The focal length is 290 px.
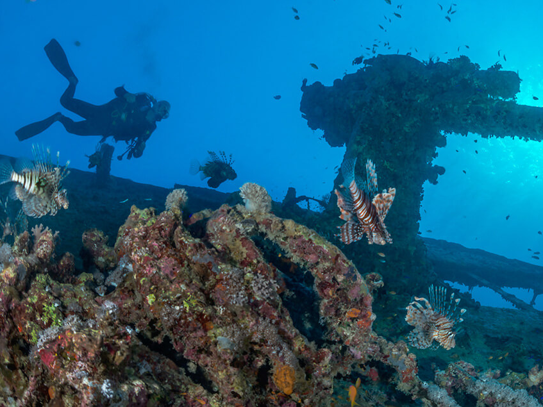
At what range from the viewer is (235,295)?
3552 millimetres

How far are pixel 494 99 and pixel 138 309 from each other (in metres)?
14.4

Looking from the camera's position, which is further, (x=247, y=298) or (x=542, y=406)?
(x=542, y=406)

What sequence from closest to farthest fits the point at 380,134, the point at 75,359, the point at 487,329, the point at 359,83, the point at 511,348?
the point at 75,359 → the point at 511,348 → the point at 487,329 → the point at 380,134 → the point at 359,83

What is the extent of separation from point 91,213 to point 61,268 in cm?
547

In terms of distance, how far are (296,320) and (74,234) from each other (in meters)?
6.53

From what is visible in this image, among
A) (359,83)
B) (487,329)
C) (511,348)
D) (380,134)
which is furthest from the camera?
(359,83)

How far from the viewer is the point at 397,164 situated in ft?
39.0

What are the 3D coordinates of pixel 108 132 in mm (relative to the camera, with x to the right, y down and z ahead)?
(-8083, -3528, 14624)

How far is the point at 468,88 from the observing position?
12.0 meters

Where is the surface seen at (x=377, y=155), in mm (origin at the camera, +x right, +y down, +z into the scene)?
(4211, -1901, 11677)

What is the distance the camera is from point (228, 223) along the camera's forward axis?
460 cm

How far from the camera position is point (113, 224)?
28.5 feet

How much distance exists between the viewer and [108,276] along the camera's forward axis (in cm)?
429

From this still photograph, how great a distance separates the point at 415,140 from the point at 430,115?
3.93 ft

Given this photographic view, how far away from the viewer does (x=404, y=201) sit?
1193 cm

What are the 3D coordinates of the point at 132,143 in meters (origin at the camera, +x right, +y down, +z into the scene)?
(-7.01, -3.00, 14.84)

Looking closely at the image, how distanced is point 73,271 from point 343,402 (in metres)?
4.27

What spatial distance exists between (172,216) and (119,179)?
10135mm

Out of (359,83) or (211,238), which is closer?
(211,238)

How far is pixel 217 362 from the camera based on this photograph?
130 inches

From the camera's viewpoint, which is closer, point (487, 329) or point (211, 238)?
point (211, 238)

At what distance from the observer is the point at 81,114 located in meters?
14.7
